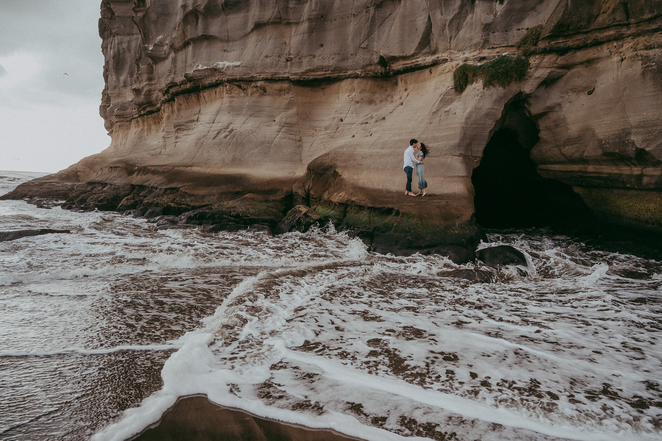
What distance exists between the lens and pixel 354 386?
96.2 inches

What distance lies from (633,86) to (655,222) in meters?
2.86

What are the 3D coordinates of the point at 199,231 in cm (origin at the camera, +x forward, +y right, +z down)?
(969, -348, 29)

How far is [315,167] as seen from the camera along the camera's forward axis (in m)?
11.0

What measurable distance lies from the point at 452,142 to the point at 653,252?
474 cm

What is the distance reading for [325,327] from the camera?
3.49 m

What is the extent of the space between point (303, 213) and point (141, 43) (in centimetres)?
1561

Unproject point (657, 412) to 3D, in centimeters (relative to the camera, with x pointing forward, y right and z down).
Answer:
(224, 203, 119)

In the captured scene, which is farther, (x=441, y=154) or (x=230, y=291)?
(x=441, y=154)

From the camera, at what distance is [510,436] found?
1994mm

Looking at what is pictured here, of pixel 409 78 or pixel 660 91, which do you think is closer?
pixel 660 91

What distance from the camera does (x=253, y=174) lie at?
1266 centimetres

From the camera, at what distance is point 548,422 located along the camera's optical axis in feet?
6.92

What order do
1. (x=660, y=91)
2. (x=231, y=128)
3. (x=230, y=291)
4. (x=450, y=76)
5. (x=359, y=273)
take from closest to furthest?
(x=230, y=291)
(x=359, y=273)
(x=660, y=91)
(x=450, y=76)
(x=231, y=128)

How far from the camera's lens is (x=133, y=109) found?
1968cm

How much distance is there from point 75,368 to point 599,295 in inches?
235

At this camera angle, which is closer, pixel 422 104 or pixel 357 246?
pixel 357 246

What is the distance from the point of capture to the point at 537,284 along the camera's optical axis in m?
5.66

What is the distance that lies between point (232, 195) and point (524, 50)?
911 centimetres

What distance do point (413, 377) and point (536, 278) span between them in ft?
14.8

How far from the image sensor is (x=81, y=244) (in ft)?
23.3

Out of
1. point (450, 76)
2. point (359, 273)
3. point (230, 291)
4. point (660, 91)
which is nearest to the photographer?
point (230, 291)

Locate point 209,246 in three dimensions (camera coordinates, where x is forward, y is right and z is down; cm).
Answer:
(752, -249, 53)
